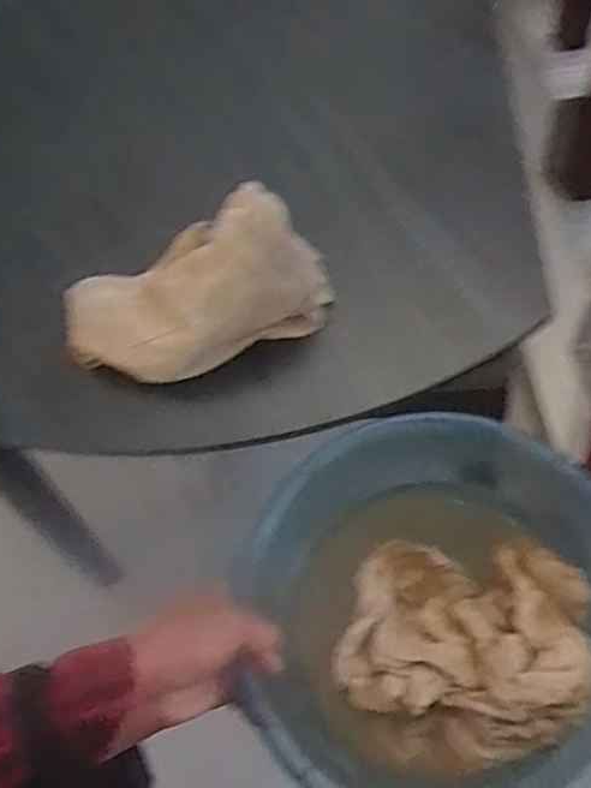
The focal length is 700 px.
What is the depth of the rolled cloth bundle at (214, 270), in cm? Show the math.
Edge pixels: (88, 368), (306, 239)
Physical span ≈ 24.5 cm
Span in the image = sqrt((306 - 88)^2 + (368 - 239)^2) = 253 px
Depth = focal length * physical span / span in the image = 700 * 24.5 / 253 = 67.8 cm
